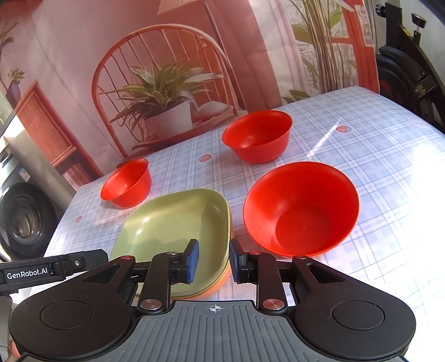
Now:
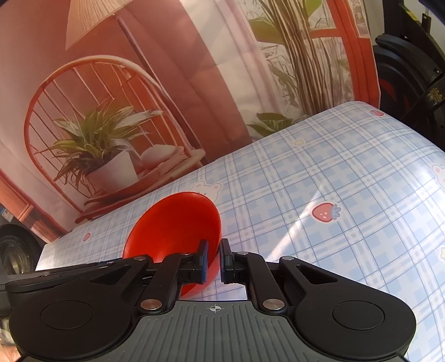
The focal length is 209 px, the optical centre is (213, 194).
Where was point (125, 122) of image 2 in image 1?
[194, 79]
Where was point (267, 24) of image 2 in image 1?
[303, 29]
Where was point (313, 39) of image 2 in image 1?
[333, 44]
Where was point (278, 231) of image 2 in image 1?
[317, 136]
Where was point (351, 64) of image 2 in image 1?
[358, 64]
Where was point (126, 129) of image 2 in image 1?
[193, 84]
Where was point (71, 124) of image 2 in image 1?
[145, 72]
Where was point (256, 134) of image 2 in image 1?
hidden
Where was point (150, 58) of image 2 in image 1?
[222, 36]
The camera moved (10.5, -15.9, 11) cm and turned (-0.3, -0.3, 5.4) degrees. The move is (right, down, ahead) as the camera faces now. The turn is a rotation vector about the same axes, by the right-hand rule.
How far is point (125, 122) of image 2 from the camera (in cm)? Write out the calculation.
Same point in image 1: (194, 79)
Lens distortion: too large to triangulate
Depth ≈ 39.5 cm
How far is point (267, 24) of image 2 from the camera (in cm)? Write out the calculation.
Same point in image 1: (303, 29)
Lens distortion: too large to triangulate
Depth ≈ 28.5 cm
